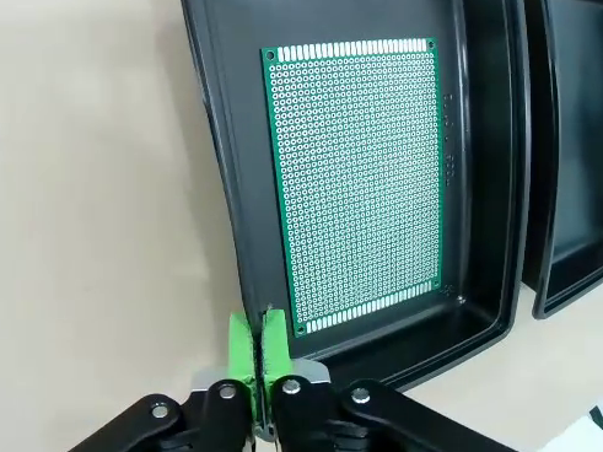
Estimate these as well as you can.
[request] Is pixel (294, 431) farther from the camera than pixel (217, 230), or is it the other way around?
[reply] pixel (217, 230)
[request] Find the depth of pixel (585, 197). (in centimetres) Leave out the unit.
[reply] 25.0
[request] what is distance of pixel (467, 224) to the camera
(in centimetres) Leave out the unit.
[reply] 20.2
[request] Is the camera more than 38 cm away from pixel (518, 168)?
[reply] No.
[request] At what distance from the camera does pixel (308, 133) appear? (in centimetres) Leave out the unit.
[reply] 15.8
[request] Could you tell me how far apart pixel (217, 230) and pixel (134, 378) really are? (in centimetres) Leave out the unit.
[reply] 7.3
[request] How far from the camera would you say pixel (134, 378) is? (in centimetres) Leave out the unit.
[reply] 16.8
